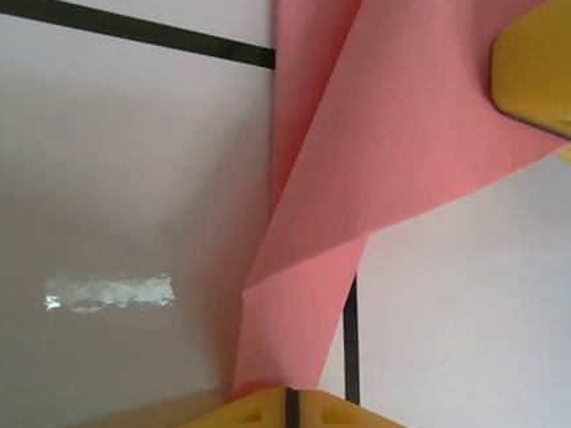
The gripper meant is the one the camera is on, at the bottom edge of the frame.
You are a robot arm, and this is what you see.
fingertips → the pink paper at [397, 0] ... 8 centimeters
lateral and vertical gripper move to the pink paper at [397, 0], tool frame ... right: 2 centimeters, up: 7 centimeters
